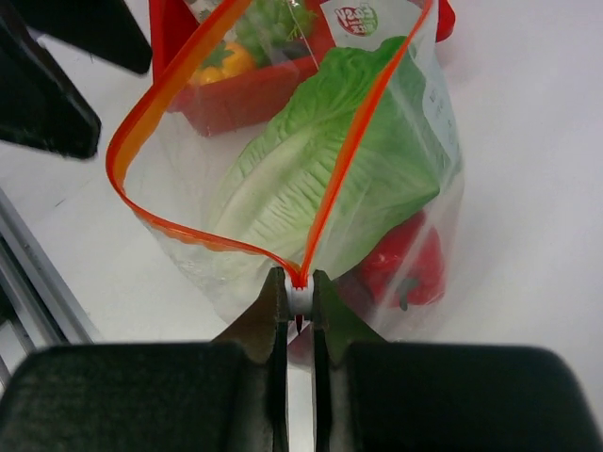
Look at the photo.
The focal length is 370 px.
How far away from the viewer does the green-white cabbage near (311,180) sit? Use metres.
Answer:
0.203 m
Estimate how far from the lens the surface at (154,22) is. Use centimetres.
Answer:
39.0 cm
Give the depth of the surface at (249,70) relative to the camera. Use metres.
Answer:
0.370 m
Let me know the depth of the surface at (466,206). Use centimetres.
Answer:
34.6 cm
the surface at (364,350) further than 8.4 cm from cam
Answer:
no
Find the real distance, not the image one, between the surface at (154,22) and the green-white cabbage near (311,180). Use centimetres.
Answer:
31.7 cm
